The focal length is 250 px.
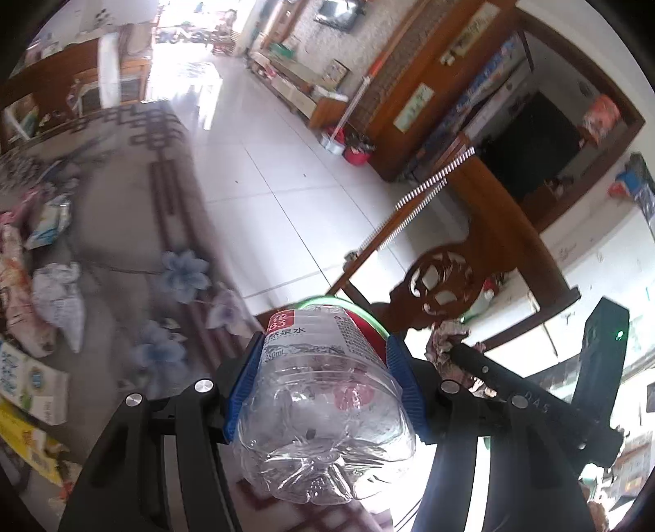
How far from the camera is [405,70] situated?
147.4 cm

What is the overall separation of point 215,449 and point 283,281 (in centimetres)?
112.9

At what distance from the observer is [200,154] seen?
1.366 meters

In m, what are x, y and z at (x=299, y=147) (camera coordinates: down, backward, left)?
(-1.040, -1.852, 0.226)

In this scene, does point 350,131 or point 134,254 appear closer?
point 134,254

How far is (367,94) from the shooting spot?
1.835m

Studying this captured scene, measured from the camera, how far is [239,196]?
1.319 m

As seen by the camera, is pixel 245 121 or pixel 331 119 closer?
pixel 245 121

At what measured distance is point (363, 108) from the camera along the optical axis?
6.317ft

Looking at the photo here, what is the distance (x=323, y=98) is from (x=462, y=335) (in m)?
2.368

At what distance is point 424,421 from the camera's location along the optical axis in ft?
0.223

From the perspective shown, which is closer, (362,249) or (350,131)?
(362,249)

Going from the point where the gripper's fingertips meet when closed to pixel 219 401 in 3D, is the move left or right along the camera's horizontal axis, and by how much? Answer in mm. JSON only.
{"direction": "left", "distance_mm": 36}

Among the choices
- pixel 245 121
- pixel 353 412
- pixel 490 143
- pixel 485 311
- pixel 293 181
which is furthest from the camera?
pixel 490 143

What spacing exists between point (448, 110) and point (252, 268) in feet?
6.332

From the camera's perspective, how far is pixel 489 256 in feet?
1.413

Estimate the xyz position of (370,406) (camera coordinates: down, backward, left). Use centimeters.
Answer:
(4.6, -8.0, -1.5)

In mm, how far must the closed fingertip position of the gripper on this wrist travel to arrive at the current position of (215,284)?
171

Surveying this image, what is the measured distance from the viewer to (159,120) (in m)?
0.341

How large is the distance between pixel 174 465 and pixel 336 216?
1549 mm

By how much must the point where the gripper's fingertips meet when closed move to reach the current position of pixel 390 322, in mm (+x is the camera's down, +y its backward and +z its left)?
(85, -495, -161)

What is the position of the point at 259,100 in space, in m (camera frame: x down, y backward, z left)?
(-1.839, -2.107, 0.718)

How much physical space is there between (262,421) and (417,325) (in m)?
0.561

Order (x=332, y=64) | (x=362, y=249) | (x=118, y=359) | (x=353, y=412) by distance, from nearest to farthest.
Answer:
1. (x=353, y=412)
2. (x=118, y=359)
3. (x=362, y=249)
4. (x=332, y=64)

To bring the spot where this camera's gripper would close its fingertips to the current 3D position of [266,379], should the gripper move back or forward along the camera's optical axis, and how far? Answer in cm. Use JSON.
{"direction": "back", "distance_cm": 4.2}

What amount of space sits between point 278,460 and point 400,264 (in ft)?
5.377

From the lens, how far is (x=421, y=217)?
206.9 centimetres
